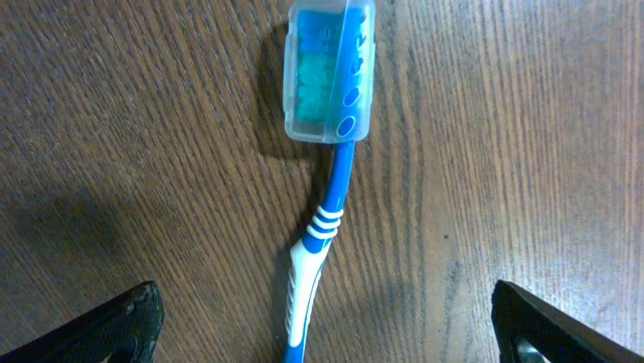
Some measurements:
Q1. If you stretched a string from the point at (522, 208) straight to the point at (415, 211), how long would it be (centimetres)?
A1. 4.2

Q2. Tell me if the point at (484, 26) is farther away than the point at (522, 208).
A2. No

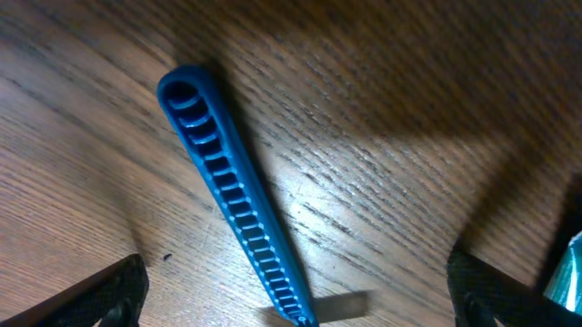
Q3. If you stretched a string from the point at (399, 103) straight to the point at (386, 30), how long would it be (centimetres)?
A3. 1.7

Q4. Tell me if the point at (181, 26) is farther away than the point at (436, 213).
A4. No

